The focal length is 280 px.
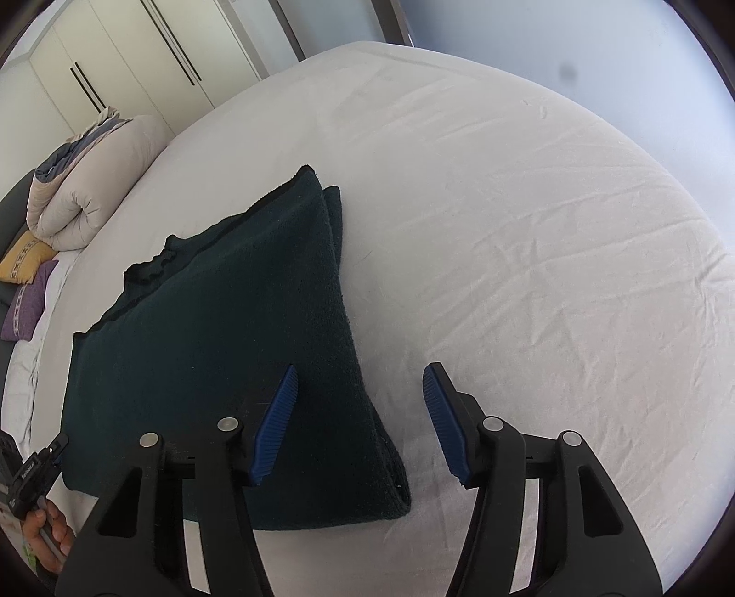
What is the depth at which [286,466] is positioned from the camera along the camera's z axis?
0.357ft

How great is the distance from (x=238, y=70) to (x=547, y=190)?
2.086 metres

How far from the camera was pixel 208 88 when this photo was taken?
52.60 inches

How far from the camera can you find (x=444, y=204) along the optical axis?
193 mm

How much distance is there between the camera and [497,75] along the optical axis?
30.7cm

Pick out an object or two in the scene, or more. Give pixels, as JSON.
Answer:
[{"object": "rolled beige duvet", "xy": [87, 184]}]

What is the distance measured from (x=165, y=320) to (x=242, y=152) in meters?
0.352

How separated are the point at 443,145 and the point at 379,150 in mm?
66

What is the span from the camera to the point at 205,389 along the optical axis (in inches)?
5.88

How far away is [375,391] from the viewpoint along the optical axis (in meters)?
0.137

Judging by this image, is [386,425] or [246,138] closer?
[386,425]

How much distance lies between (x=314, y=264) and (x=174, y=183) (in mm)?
551

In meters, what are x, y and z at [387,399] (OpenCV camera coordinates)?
(0.011, 0.048, 0.132)

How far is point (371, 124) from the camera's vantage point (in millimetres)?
302

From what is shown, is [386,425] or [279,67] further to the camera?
[279,67]

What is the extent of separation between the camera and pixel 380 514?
0.091 meters

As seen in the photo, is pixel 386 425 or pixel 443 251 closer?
pixel 386 425

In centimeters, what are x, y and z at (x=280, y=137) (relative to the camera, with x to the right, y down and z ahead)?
(-13.0, -25.1, 38.2)
